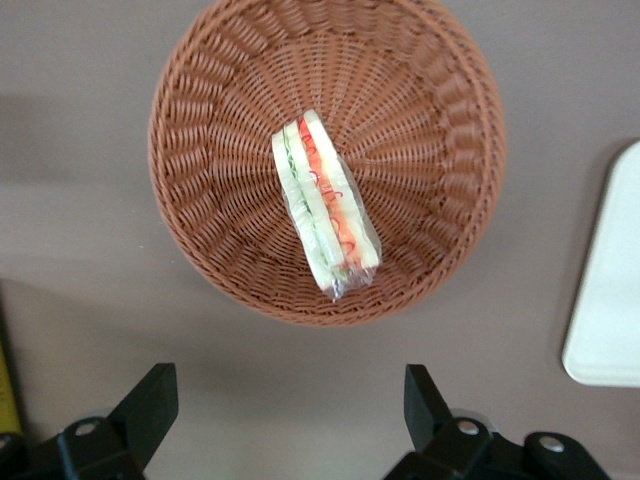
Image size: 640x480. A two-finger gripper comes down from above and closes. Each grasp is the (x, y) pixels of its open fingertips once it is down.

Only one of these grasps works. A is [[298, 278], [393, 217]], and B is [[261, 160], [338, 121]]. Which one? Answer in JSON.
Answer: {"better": "A", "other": "off_balance"}

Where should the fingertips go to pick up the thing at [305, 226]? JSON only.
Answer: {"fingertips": [[289, 248], [379, 209]]}

